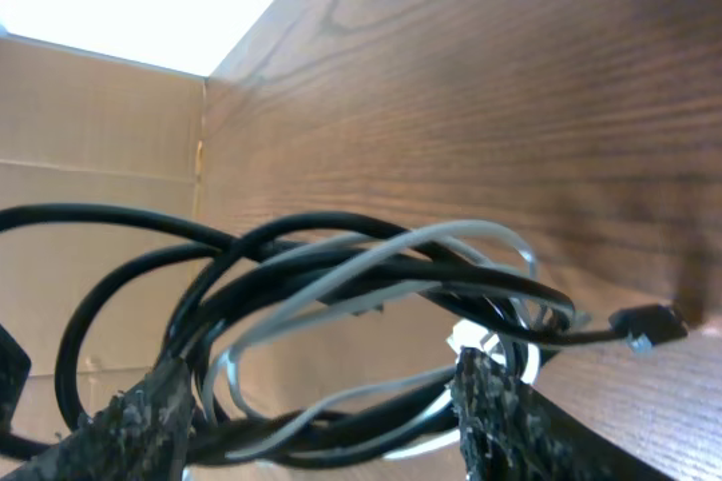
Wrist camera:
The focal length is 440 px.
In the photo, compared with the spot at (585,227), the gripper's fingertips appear lower.
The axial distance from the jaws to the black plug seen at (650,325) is 0.067 meters.
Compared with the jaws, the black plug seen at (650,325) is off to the right.
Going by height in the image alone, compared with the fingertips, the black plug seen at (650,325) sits higher.
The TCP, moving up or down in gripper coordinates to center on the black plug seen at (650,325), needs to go 0.029 meters down.
